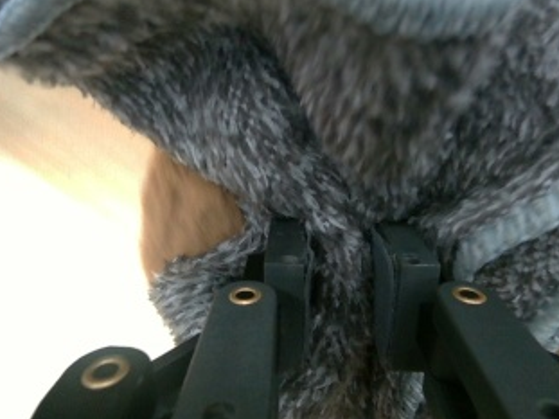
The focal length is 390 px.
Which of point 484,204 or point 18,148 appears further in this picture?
point 18,148

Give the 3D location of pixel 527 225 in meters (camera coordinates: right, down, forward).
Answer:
(0.051, 0.003, 0.078)

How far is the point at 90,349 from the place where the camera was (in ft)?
0.47

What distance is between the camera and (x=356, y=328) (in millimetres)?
90

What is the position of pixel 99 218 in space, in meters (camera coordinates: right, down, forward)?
(-0.073, 0.004, 0.163)

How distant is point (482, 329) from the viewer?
0.06 meters

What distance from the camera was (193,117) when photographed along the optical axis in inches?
3.72

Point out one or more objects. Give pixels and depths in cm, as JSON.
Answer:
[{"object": "grey knitted garment", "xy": [459, 108], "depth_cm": 8.1}]

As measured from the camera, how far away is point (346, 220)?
91mm

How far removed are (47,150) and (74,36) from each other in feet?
0.36

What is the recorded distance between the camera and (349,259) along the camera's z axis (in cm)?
8.8

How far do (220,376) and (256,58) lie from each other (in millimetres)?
67

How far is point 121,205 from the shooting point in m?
0.16

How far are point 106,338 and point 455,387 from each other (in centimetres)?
12.3

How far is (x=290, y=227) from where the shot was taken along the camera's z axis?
89 millimetres

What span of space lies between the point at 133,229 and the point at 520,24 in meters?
0.14

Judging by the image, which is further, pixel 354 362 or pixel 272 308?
pixel 354 362

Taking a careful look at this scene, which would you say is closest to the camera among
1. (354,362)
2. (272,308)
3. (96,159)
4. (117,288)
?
(272,308)
